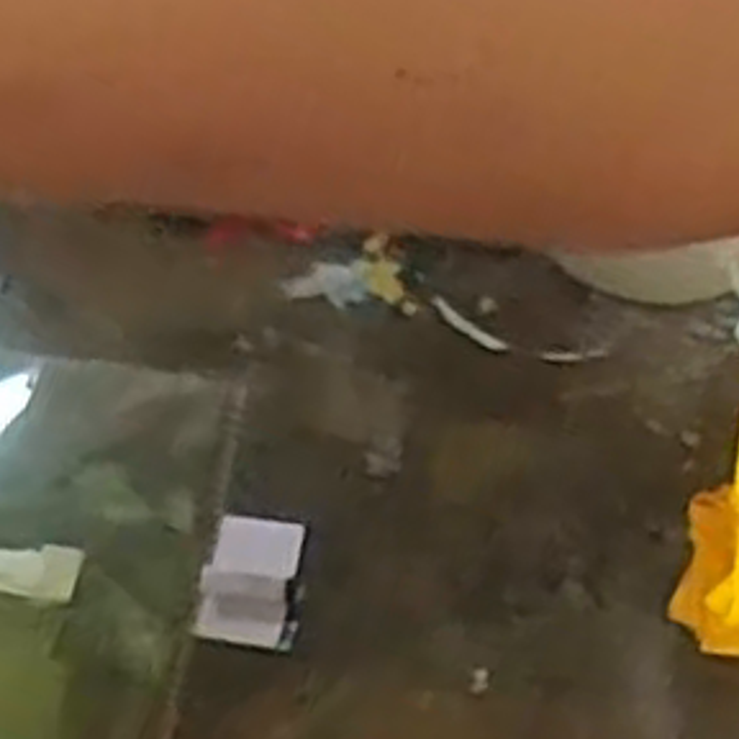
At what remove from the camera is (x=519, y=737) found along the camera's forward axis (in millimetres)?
572

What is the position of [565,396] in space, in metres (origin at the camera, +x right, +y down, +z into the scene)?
(0.064, 0.009, 0.502)

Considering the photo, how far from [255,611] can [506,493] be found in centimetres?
8.7

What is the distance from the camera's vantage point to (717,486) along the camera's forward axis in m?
0.48

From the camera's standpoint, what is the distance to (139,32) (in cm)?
20.9

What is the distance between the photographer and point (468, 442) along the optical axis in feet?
1.62

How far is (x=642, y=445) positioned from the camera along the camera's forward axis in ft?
1.63

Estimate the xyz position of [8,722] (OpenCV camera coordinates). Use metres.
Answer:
(-0.109, 0.107, 0.475)

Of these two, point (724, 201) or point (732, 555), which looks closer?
point (724, 201)

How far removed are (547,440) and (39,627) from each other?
0.17 metres

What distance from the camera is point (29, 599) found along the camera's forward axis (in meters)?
0.49

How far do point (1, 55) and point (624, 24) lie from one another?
0.322 ft

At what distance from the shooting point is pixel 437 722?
58.4 centimetres

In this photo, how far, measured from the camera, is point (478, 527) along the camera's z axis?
487 mm

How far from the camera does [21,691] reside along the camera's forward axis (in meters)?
0.48

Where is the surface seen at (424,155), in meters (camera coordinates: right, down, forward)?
(0.009, -0.033, 0.247)

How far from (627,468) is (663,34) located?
25.9 cm

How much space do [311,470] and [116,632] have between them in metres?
0.08
